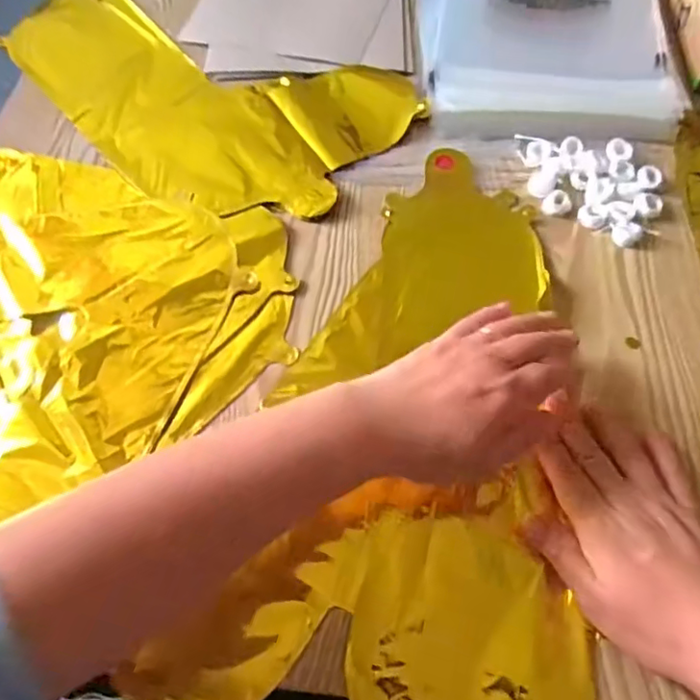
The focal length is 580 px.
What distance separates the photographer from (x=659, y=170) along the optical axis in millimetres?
475

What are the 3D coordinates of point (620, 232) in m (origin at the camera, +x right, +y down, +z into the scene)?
(0.209, -0.091, 0.441)

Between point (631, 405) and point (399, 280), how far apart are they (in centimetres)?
18.1

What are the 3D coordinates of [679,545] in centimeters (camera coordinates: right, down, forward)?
(17.1, 10.2, 30.1)

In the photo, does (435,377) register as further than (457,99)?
No

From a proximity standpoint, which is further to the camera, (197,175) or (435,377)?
(197,175)

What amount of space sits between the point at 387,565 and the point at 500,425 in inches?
4.23

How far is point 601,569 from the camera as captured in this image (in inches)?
11.90

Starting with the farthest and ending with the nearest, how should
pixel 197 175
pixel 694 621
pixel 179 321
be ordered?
pixel 197 175 > pixel 179 321 > pixel 694 621

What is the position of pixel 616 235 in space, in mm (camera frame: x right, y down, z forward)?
(206, -89, 442)

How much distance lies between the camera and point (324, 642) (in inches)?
12.57

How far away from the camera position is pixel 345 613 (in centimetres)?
32.4

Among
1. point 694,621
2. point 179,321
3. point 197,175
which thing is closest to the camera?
point 694,621

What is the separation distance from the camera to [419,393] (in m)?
0.301

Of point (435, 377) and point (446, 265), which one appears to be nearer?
point (435, 377)

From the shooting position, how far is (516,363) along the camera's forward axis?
32.3 centimetres

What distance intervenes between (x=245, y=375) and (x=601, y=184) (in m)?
0.323

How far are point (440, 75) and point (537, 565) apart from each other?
41.9 cm

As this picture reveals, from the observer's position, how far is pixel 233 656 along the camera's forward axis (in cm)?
31.6

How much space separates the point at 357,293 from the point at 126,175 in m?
0.239

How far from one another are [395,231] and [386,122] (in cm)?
12.4

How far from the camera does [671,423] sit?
14.69 inches

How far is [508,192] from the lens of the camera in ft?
1.553
